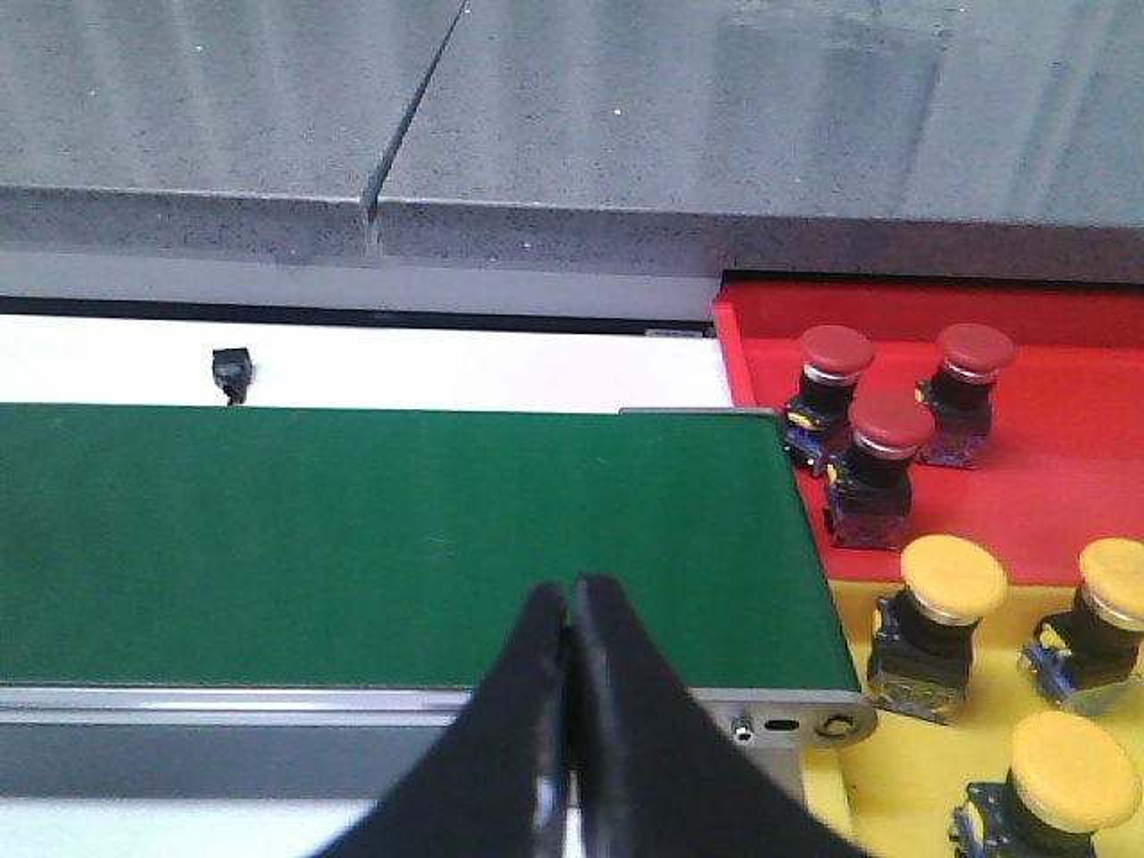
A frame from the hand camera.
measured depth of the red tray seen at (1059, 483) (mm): 482
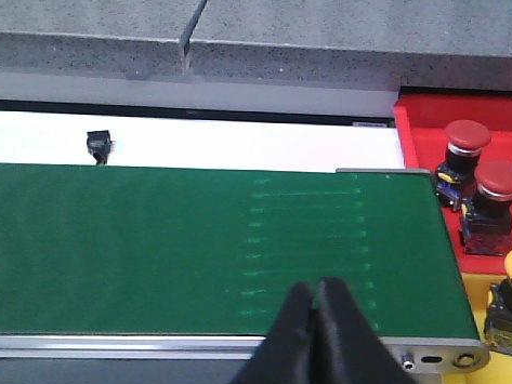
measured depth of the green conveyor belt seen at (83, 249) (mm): 342
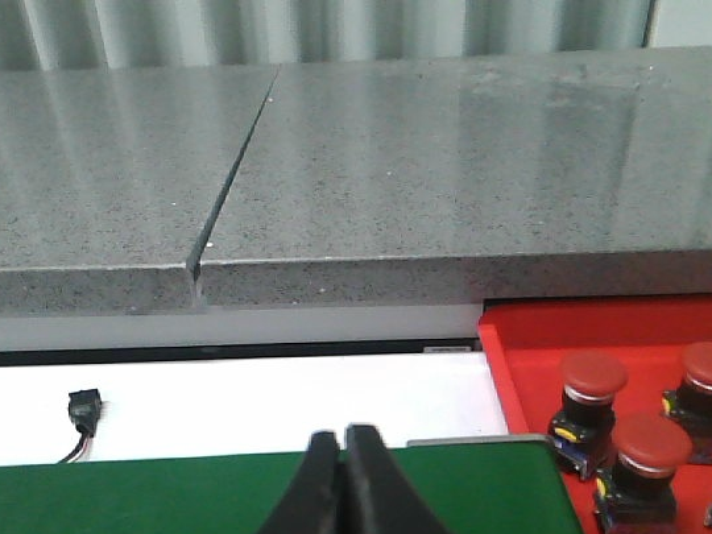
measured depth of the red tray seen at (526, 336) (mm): 521
